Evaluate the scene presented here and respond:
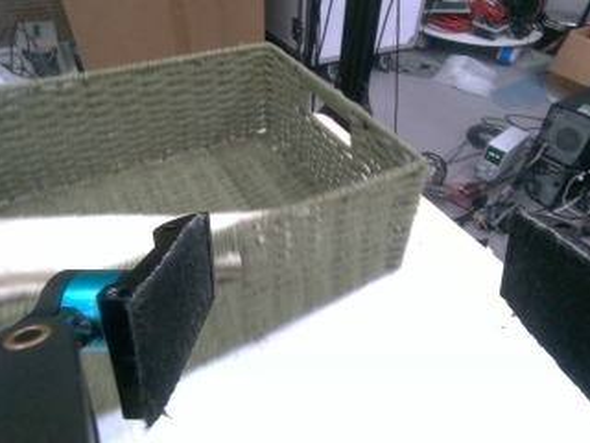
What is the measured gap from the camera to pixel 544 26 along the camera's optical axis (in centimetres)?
249.6

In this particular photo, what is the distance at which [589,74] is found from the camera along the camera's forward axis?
201.9 cm

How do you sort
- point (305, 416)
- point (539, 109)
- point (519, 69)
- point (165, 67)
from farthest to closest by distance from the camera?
point (519, 69) → point (539, 109) → point (165, 67) → point (305, 416)

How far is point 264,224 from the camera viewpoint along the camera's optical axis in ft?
0.810

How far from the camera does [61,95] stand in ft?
1.244

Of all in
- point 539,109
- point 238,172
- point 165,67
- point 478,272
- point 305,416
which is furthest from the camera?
point 539,109

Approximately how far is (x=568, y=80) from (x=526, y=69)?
1.078 feet

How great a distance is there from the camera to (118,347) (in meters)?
0.066

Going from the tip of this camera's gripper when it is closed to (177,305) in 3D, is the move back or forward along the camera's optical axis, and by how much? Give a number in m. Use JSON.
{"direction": "back", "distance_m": 0.030}

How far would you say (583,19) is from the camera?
2369 millimetres

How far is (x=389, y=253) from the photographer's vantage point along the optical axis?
34.6 centimetres

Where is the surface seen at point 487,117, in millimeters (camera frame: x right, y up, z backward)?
(973, 526, -1964)

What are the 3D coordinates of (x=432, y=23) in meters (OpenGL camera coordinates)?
(0.871, 1.256, -2.481)

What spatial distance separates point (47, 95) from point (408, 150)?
0.325m

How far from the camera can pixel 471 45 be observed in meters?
2.550

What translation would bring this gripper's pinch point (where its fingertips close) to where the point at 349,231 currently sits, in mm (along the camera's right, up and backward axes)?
(25, -1, -183)

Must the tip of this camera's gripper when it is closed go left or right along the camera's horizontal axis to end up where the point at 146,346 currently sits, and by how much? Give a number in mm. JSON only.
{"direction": "left", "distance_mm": 40}

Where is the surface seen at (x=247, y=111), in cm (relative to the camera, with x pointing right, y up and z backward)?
(-5.6, 13.3, -49.0)

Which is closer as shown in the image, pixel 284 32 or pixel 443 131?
pixel 443 131

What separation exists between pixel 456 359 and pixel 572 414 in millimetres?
86

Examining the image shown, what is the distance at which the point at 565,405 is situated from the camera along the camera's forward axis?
282mm

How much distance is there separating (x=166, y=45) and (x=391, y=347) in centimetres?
169.2

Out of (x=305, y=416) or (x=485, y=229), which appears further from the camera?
(x=485, y=229)

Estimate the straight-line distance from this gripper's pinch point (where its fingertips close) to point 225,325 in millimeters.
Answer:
198

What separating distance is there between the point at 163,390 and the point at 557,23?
10.638ft

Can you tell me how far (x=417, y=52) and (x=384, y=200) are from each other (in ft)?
8.477

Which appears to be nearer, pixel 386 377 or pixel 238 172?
pixel 386 377
